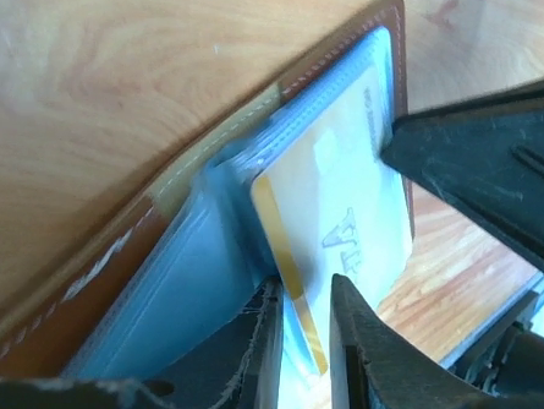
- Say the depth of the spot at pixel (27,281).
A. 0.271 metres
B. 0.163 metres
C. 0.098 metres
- C
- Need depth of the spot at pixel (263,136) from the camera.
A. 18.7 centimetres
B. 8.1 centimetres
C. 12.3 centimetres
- C
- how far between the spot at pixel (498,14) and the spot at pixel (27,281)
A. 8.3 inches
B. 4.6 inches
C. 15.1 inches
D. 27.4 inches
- A
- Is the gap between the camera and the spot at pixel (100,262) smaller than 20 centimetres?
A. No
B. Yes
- B
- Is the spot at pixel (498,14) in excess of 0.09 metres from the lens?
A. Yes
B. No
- A
